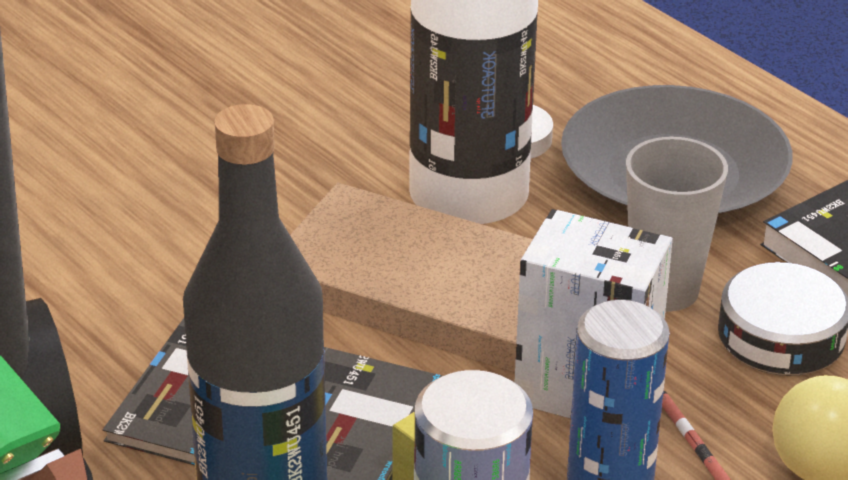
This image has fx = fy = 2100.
What's the straight distance from the bottle at column 254, row 325 over to the plate at column 684, row 115?
roughly 2ft
What's the straight distance from point column 748, row 106 over to the can at column 783, row 319?
roughly 1ft
What's the straight distance from point column 574, row 202 over to point column 268, row 37?
roughly 1ft
What's the straight distance from point column 50, row 407 over to point column 757, row 183?
roughly 2ft
